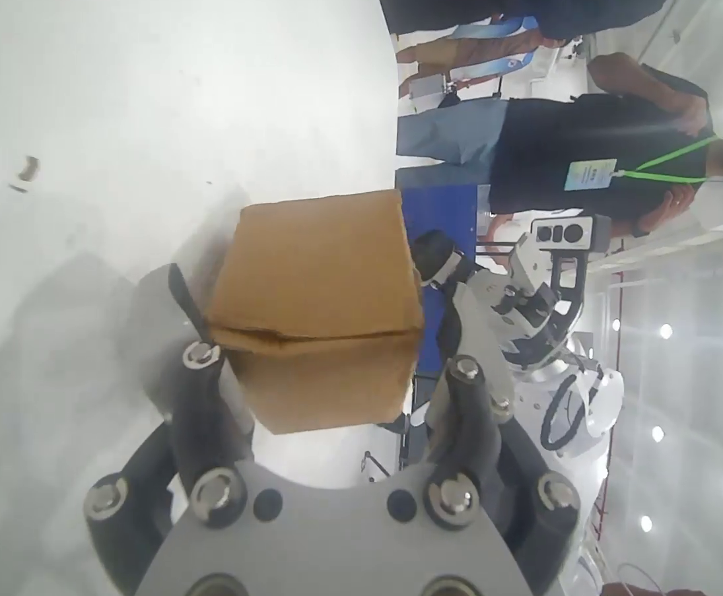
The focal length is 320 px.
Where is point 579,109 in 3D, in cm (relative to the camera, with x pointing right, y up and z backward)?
(67.1, 57.6, -95.1)

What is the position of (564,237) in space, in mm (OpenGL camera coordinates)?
(199, 60, -316)

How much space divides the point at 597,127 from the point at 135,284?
48.89 inches

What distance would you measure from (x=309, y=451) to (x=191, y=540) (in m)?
0.257

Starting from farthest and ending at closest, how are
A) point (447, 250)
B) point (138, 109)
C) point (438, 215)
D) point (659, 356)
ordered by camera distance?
1. point (659, 356)
2. point (438, 215)
3. point (447, 250)
4. point (138, 109)

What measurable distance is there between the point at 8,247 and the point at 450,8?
125.8 centimetres

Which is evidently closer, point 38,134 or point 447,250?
point 38,134

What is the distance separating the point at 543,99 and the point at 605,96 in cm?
17.9

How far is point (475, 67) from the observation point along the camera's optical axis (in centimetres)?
245.3

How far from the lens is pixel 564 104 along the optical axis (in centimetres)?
97.5

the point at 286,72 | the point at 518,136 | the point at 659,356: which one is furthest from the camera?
the point at 659,356

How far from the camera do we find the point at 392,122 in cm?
53.4

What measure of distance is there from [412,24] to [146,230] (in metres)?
1.235

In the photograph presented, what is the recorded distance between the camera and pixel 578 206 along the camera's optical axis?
107.5 cm

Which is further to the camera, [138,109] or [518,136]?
[518,136]

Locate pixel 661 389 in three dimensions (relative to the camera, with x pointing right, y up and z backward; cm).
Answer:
(486.1, -148.2, -516.7)

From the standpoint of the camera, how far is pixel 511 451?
0.079m

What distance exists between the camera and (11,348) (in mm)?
80

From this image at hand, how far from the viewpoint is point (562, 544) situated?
0.209 ft

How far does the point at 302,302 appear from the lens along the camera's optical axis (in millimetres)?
113

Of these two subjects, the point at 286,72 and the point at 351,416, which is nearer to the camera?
the point at 351,416

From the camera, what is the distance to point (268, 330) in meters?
0.106

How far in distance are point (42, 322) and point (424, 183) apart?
4.196 feet
